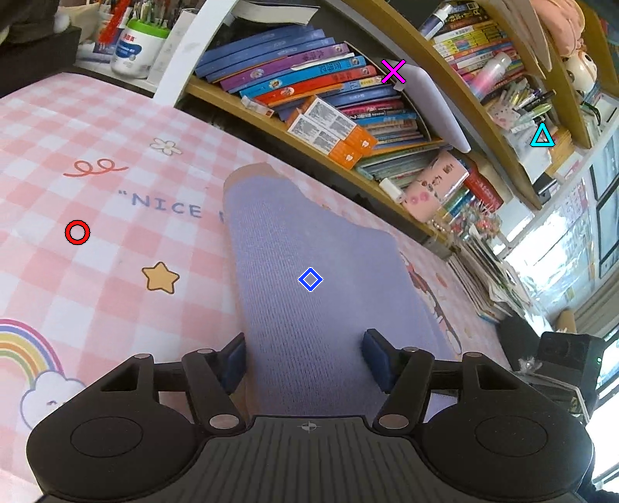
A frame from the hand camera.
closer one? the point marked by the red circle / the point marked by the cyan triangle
The point marked by the red circle.
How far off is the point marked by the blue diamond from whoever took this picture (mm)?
About 145 mm.
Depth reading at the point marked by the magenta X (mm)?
About 427 mm.
